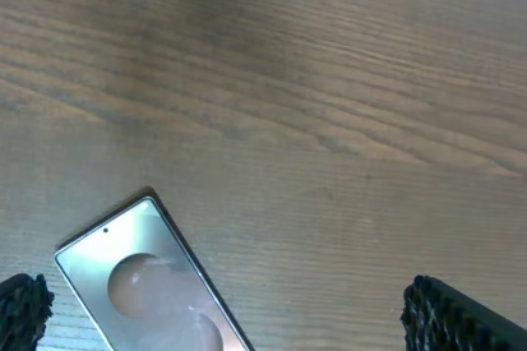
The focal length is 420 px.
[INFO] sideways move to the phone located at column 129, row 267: 0.068 meters to the left
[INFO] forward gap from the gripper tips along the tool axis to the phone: 0.151 meters
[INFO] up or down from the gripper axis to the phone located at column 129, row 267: down
